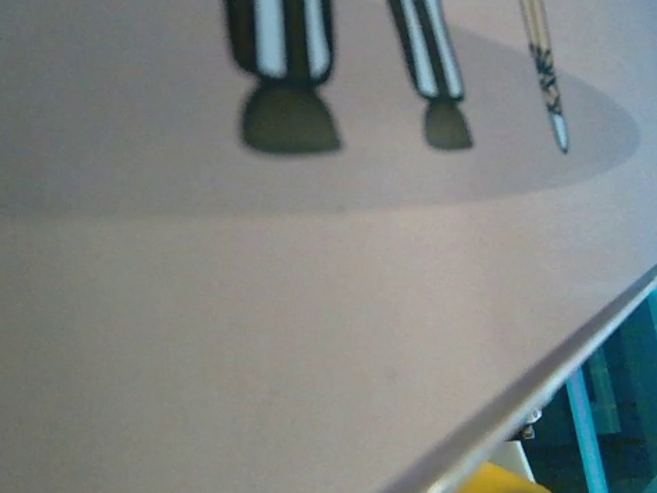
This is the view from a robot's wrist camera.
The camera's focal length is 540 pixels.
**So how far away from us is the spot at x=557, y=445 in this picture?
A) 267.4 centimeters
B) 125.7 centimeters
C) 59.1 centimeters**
C)

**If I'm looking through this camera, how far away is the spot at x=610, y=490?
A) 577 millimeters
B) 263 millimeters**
A)

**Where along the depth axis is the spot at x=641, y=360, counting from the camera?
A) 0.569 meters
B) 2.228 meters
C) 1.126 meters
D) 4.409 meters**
A)

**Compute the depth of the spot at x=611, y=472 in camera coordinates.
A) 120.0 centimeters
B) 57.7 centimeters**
B)

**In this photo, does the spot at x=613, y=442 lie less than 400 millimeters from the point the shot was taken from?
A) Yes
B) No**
B)

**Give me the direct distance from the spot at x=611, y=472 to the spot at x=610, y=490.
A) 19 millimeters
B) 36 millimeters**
A)

